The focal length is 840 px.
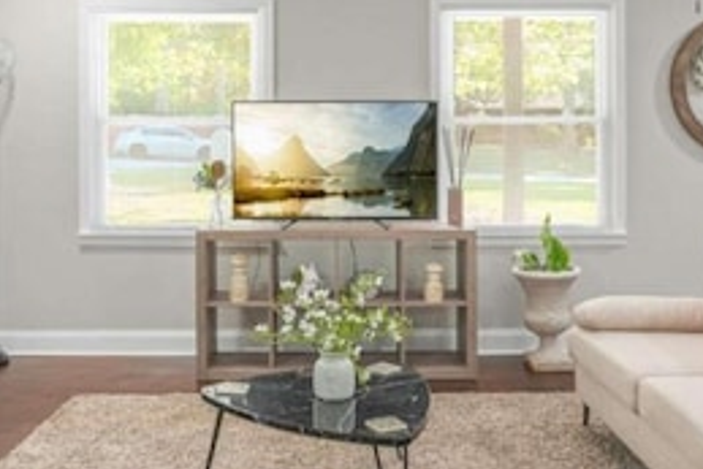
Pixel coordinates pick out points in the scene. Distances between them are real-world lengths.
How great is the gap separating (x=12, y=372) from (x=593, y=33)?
387cm

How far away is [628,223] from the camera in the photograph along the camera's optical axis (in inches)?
198

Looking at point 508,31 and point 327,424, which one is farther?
point 508,31

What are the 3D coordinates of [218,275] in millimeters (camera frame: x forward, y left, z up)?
(4924, 776, -219)

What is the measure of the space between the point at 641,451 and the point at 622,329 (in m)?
0.65

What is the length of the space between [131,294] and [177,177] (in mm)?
741

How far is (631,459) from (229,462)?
157 centimetres

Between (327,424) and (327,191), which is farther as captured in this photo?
(327,191)

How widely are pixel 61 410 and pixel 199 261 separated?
0.98 metres

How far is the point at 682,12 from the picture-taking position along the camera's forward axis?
4890mm

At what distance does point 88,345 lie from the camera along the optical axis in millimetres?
5029

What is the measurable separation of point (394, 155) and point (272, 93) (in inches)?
32.6

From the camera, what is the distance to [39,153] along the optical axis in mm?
4910

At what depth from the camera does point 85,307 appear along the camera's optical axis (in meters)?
5.04

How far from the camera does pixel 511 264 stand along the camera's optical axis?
5041 mm

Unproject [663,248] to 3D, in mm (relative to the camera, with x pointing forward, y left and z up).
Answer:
(5049, -1864, -63)

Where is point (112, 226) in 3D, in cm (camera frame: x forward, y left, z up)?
(502, 143, 6)

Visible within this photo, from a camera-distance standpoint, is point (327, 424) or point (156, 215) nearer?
point (327, 424)

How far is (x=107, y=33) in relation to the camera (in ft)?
16.1

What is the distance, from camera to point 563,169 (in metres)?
5.07

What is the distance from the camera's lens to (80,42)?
15.8 feet
